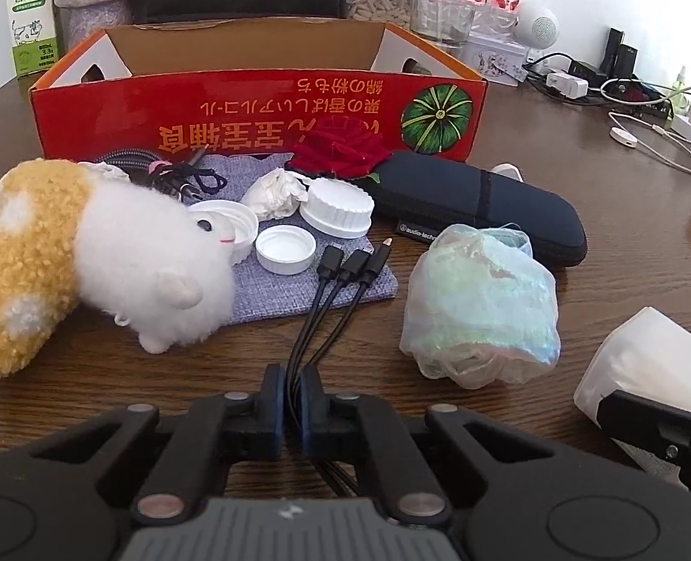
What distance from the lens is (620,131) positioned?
497 mm

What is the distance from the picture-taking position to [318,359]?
185mm

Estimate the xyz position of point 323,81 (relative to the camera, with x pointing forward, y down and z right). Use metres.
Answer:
(0.271, -0.130, -0.012)

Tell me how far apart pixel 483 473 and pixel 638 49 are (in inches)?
39.68

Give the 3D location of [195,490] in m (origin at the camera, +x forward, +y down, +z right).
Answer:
(0.061, 0.033, -0.022)

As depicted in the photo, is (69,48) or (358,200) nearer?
(358,200)

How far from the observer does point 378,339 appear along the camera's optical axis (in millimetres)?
199

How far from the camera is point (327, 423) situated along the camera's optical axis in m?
0.10

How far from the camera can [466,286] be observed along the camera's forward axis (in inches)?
6.16

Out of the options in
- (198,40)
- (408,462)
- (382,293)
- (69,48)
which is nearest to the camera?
(408,462)

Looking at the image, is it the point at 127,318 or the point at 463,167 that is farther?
the point at 463,167

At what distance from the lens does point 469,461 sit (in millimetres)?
73

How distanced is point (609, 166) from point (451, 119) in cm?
22.6

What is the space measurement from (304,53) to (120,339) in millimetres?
408

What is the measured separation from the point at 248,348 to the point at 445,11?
527 mm

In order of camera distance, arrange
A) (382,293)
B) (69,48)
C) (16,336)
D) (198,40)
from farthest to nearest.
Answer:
(69,48) > (198,40) > (382,293) > (16,336)

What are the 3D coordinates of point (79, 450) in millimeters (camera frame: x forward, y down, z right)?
(72, 34, -51)

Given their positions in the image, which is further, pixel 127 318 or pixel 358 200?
pixel 358 200

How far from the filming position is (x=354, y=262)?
22.1 cm

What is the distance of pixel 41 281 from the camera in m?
0.14

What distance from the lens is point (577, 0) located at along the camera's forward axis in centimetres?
62.2

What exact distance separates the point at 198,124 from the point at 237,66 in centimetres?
23.1

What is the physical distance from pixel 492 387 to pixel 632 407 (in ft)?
0.21
